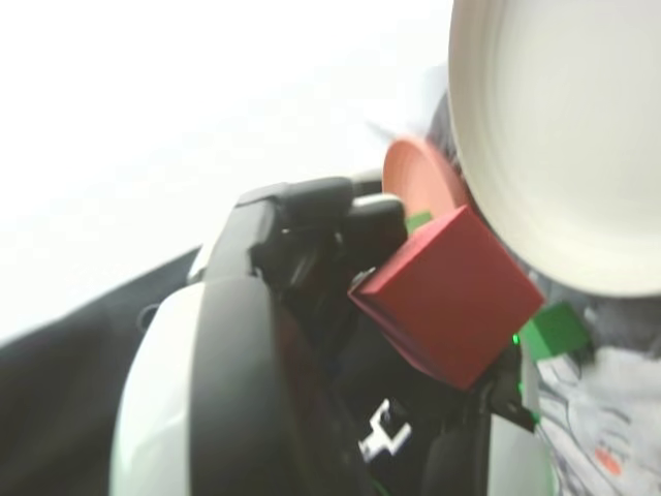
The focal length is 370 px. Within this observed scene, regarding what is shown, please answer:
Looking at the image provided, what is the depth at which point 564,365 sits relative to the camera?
285mm

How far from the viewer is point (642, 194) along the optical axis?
0.182 meters

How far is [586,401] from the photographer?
0.271 meters

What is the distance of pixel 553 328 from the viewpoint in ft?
0.843

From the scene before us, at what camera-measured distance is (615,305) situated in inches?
8.54

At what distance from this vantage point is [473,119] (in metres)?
0.272
